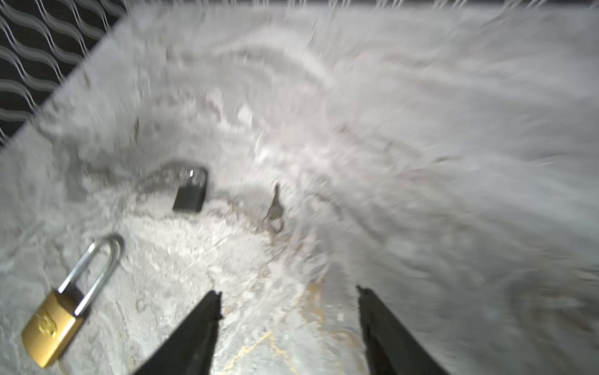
If I add a logo on one half, which half keeps it off the brass padlock near (x=53, y=326), right or left? Answer in JSON. -> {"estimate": "right"}
If one arm comes in from the left edge of the photo and another from the right, which arm is farther from the small black padlock near (x=192, y=192), left or right? Answer in JSON. -> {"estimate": "right"}
Picture a shutter sliding up over the image from the bottom. Which gets covered first: the brass padlock near (x=53, y=326) or the silver shackle? Answer in JSON. -> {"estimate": "the brass padlock"}
If the brass padlock near (x=53, y=326) tows the small black padlock near (x=192, y=192) behind it, which way is the pair heading in the image, right or left? Answer in JSON. -> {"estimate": "left"}
Suppose the image is mirrored top-to-bottom; is the silver shackle then positioned lower in it than the brass padlock near (x=53, y=326)? Answer in JSON. -> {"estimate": "yes"}
In photo terms, if a rope tied to the silver shackle is pulled leftwards, does the silver shackle move away from the centre or toward the centre? Answer in JSON. -> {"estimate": "away from the centre"}
